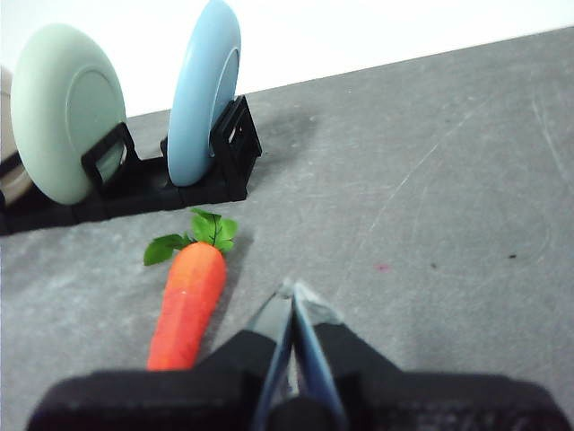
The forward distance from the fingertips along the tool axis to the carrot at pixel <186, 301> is 124 mm.
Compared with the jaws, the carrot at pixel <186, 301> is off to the left.
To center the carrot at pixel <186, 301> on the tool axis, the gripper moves 74 mm left and 85 mm down.
